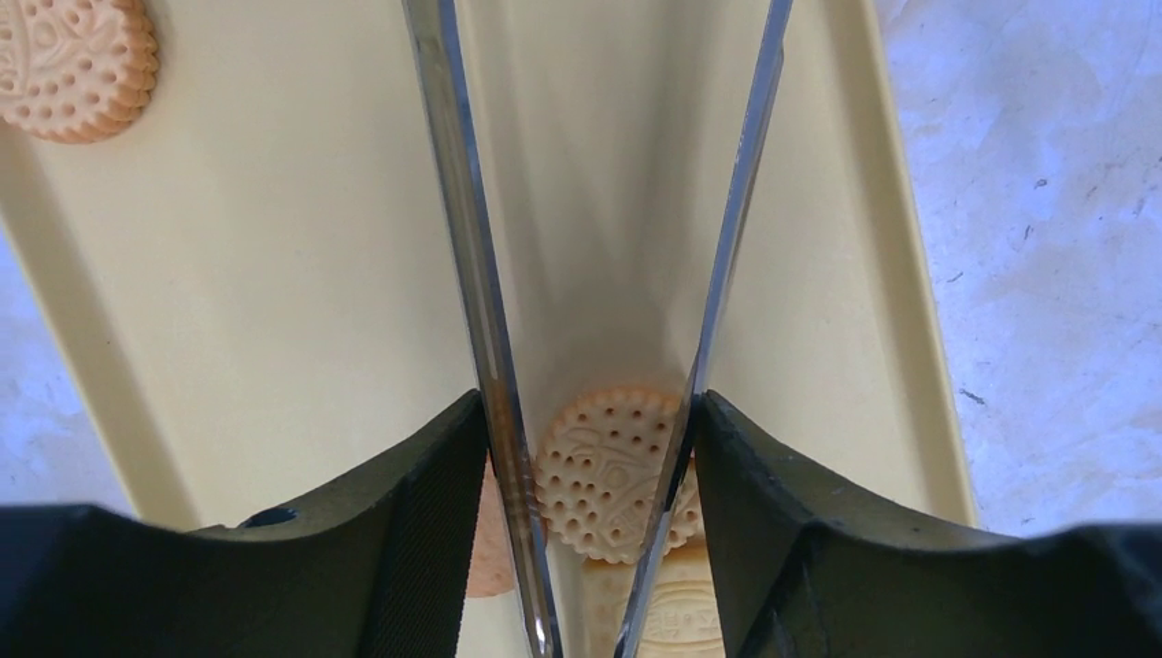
<question>Jaw opening for the round orange biscuit at (x=603, y=446)?</question>
<answer>3.2 cm</answer>
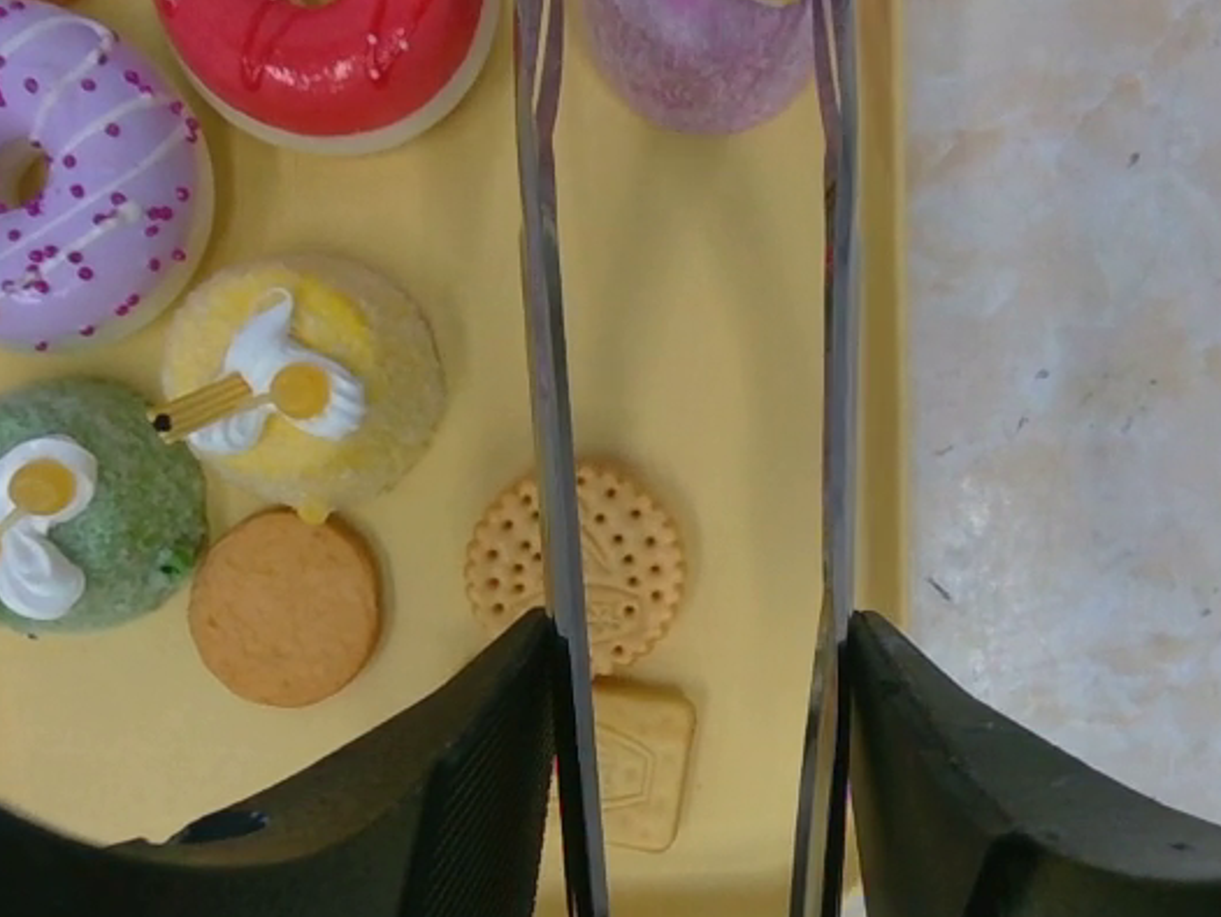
<question>Jaw opening for the yellow cake at (x=305, y=377)?</question>
<answer>5.5 cm</answer>
